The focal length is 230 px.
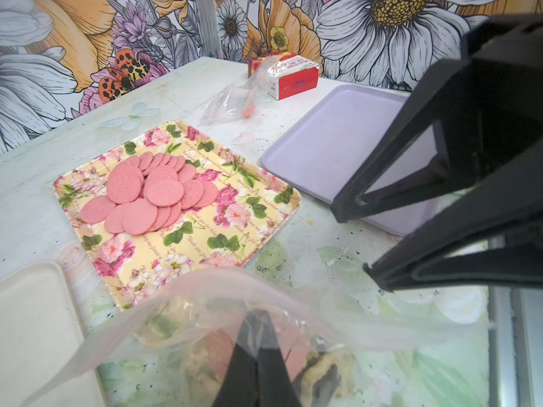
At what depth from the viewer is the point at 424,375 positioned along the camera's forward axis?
182mm

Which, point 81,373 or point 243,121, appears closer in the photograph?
point 81,373

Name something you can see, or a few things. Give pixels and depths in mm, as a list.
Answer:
- red carton (292, 75): 461 mm

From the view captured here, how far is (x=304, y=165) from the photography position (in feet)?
1.107

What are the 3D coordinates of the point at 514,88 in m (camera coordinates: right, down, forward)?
(0.087, -0.039, 0.086)

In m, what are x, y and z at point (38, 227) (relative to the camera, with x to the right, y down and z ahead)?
(-0.301, 0.029, 0.277)

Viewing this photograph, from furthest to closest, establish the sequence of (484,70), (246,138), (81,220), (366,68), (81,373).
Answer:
(366,68)
(246,138)
(81,220)
(81,373)
(484,70)

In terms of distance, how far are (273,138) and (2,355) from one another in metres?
0.387

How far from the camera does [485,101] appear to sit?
0.101 meters

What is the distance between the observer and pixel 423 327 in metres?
0.198

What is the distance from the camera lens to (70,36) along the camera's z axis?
17.11 inches

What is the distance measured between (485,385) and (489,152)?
165mm

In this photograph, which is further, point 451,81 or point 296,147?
point 296,147

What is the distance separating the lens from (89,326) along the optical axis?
20.4 cm

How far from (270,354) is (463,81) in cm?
12.5

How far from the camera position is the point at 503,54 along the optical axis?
8.7cm

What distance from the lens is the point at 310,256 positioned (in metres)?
0.247

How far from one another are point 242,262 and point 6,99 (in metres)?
0.540
